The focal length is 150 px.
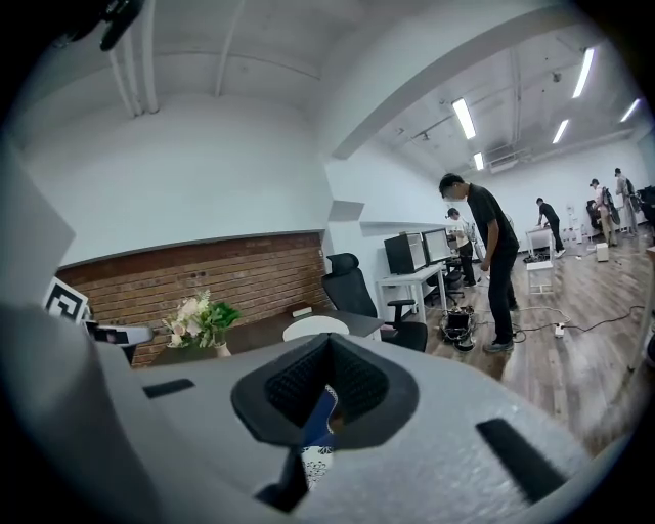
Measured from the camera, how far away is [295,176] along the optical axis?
4.420 ft

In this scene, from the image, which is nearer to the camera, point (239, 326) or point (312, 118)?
point (239, 326)

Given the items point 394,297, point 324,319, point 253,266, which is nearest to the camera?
point 324,319

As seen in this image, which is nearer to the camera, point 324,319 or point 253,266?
point 324,319

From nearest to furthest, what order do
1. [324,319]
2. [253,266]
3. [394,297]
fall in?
[324,319]
[253,266]
[394,297]

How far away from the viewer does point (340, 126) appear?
1.204 meters

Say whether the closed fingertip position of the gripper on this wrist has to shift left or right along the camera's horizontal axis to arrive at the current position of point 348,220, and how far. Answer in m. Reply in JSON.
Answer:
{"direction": "right", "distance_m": 0.207}

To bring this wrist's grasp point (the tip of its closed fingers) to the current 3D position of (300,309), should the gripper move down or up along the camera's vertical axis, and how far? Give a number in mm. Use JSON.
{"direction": "down", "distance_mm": 327}

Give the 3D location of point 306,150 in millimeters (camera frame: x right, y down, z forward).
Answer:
(-243, -1162, 1457)

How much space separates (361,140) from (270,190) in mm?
968

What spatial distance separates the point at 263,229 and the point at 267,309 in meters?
0.650

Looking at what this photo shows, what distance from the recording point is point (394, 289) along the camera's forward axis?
203.7 centimetres

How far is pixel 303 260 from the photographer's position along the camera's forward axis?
1445mm

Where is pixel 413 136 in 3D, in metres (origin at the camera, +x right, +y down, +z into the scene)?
(1.596, -2.307, 2.243)

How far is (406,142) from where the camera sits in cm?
242.2

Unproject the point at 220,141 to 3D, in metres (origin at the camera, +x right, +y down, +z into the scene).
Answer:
(-0.938, -1.015, 0.980)

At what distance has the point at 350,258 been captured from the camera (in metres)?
1.333

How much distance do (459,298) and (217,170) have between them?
3.730m

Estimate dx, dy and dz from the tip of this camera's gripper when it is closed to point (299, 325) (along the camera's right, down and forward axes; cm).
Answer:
(-16.6, 33.8, 74.6)

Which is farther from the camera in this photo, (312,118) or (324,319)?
(312,118)

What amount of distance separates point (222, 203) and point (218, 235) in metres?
0.254

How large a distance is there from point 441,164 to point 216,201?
4962mm

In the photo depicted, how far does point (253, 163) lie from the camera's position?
1135 millimetres

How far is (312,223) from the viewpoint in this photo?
138.1cm

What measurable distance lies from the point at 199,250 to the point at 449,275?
131.53 inches

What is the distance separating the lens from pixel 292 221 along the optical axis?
4.181 ft

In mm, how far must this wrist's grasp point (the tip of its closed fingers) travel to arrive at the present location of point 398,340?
1148
